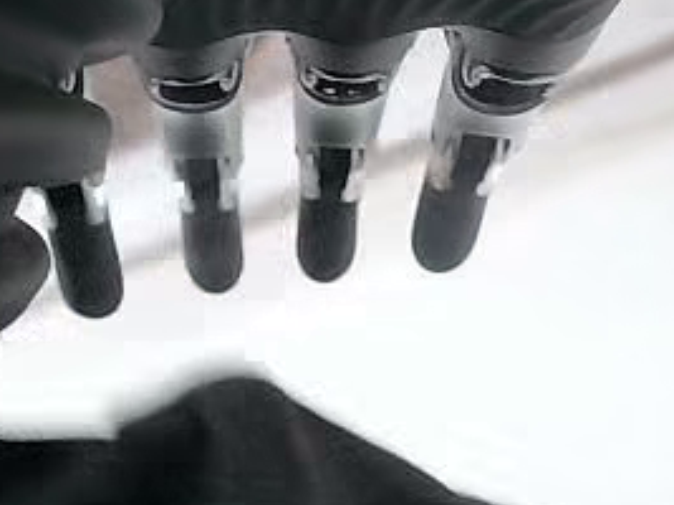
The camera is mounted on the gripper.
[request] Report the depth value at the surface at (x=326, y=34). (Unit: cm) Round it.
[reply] The depth is 10 centimetres.
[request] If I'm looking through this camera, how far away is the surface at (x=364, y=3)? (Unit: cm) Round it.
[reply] 10 centimetres, roughly.
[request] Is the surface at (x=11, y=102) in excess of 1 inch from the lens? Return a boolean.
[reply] true
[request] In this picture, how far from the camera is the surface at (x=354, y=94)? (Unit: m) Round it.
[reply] 0.14 metres or so.
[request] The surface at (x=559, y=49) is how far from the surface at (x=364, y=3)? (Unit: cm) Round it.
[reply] Straight line: 3 centimetres.
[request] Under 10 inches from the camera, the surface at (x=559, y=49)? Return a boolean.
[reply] true
